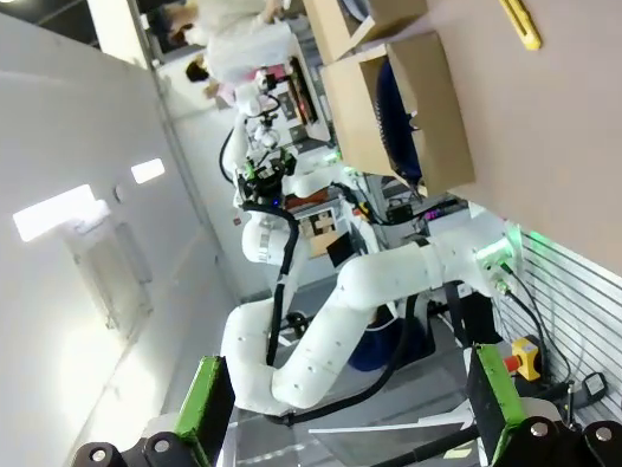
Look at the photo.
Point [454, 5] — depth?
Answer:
490 mm
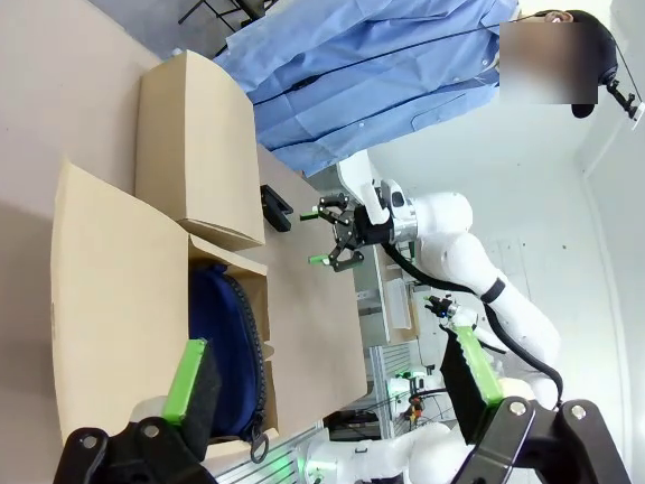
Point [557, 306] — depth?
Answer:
3149 mm
